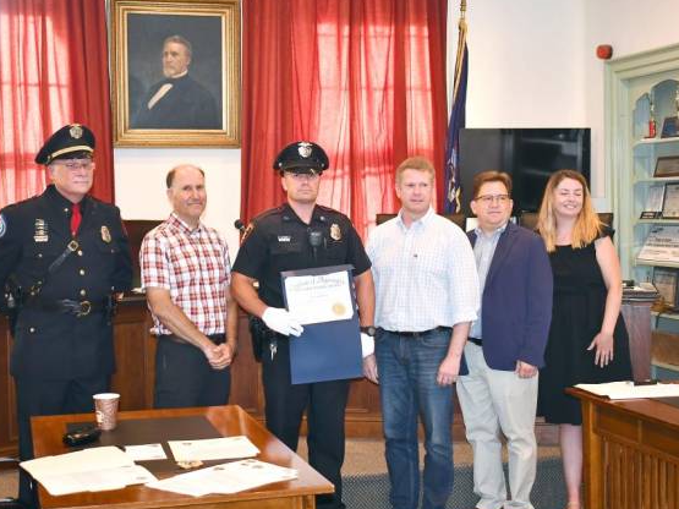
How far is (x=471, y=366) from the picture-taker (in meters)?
4.15

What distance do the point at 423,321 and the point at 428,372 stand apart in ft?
0.70

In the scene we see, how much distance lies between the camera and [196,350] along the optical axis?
3.77 m

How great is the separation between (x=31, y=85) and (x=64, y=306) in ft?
12.2

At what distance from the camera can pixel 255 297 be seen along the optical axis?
3.72 meters

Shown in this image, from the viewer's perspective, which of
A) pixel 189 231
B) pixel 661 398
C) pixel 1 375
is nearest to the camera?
pixel 661 398

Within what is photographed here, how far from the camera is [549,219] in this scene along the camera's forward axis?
13.9 feet

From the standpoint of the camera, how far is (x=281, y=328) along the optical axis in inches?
143

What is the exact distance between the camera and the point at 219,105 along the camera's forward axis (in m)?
7.28

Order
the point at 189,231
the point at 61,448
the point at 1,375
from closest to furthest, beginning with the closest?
1. the point at 61,448
2. the point at 189,231
3. the point at 1,375

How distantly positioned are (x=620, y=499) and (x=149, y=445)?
1.63 meters

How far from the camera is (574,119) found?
794 cm

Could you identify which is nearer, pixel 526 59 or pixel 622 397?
pixel 622 397

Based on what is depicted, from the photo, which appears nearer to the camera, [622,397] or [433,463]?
[622,397]

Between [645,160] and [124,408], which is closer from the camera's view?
[124,408]

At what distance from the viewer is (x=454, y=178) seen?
23.4ft

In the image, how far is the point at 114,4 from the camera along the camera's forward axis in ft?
23.1

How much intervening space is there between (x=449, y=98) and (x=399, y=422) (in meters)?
4.21

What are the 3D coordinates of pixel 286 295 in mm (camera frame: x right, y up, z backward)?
(-197, -154, -3627)

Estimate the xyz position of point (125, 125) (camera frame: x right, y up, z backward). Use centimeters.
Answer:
(-157, 95, -712)

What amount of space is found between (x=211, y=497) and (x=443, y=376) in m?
1.80

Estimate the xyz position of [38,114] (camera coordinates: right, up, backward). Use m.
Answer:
(-2.14, 1.00, -6.91)

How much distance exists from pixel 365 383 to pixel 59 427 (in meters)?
2.78
